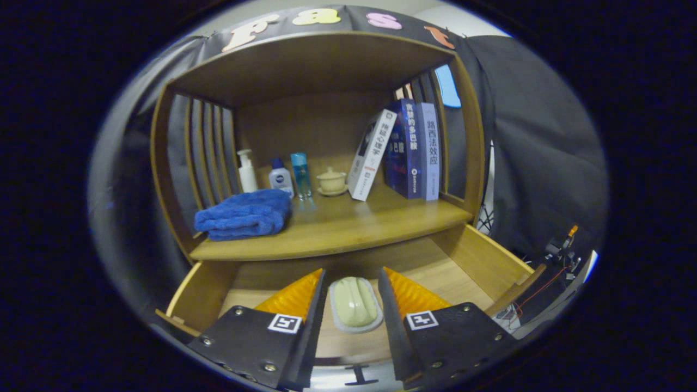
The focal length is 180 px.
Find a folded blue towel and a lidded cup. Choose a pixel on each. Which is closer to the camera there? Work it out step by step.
Folded blue towel: at (245, 215), depth ≈ 26.4 cm
Lidded cup: at (331, 180), depth ≈ 44.5 cm
Depths: 26.4 < 44.5
Closer to the camera: folded blue towel
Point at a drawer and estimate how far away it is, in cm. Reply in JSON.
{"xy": [479, 261], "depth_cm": 23.9}
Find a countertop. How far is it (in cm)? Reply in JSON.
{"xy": [348, 228], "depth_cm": 29.1}
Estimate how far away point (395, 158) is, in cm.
43.2
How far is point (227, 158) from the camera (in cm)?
39.9
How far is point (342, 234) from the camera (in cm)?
27.4
